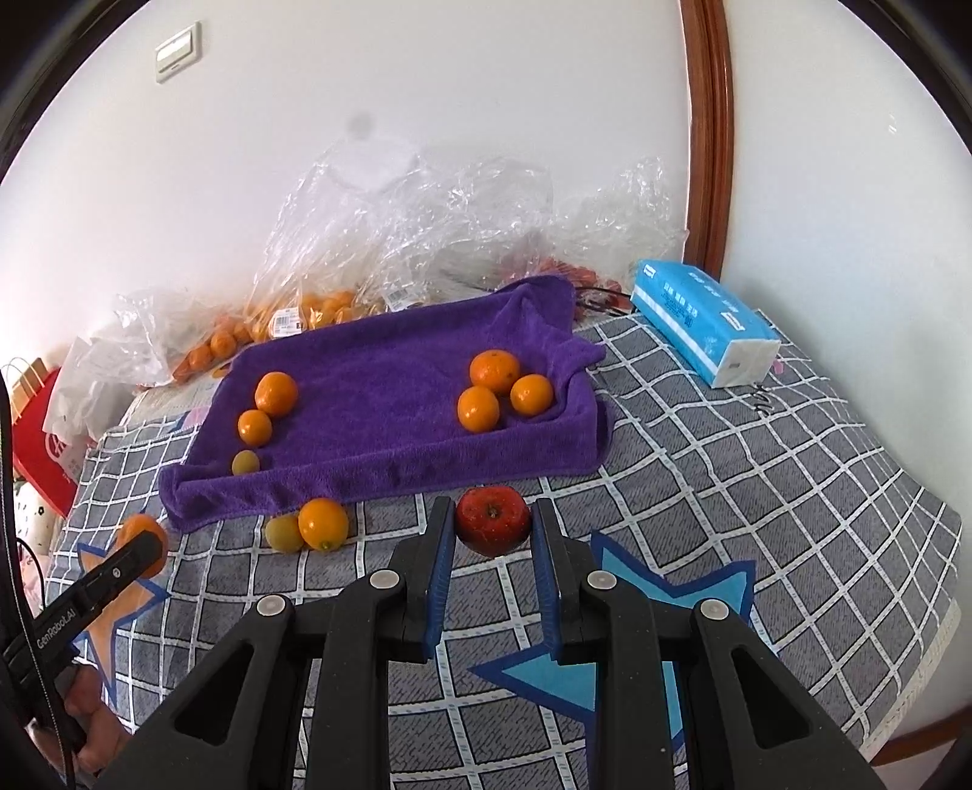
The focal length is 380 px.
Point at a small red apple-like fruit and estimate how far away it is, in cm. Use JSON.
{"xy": [494, 528], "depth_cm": 10.8}
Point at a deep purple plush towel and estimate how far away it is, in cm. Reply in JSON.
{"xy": [388, 395], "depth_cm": 32.2}
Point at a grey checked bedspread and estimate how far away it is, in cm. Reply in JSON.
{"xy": [760, 463], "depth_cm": 23.0}
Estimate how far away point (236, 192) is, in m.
0.373
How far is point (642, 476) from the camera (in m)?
0.234
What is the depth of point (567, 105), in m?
0.386
